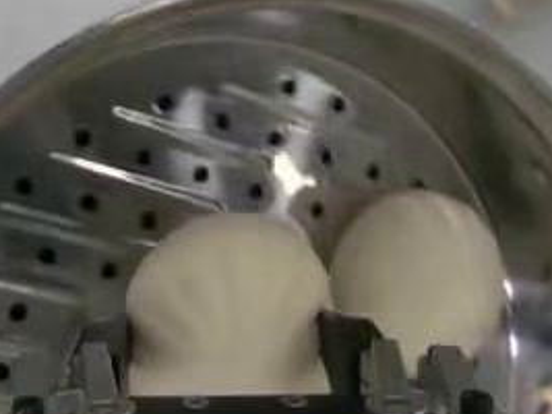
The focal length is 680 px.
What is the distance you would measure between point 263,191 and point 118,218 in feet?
0.201

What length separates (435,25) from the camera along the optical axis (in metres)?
0.227

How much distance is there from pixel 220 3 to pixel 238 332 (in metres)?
0.107

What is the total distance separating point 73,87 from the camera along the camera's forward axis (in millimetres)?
246

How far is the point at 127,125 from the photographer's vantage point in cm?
25.7

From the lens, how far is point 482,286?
0.935 feet

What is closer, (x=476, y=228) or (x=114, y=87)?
(x=114, y=87)

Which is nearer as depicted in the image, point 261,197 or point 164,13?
point 164,13

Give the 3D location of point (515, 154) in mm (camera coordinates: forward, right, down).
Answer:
(288, 96, -22)

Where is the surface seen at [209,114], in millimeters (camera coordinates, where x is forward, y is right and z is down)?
(271, -27, -37)

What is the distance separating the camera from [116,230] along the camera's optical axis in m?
0.258

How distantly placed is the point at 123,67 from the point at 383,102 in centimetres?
11.4

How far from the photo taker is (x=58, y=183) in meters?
0.248

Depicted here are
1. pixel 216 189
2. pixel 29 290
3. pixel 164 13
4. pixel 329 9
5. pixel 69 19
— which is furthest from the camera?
pixel 69 19

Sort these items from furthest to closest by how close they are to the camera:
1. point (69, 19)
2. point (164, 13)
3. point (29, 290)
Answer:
point (69, 19) → point (29, 290) → point (164, 13)

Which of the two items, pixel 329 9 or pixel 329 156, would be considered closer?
pixel 329 9

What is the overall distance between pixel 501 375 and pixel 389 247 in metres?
0.097

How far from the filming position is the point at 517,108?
0.262 meters

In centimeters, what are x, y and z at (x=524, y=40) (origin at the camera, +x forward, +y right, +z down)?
(51.1, 17.8, -12.1)

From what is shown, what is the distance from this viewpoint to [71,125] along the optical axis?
0.812ft

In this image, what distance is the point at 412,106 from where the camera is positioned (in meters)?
0.301

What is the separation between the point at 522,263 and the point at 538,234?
0.018 metres

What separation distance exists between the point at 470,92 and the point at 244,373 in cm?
14.1
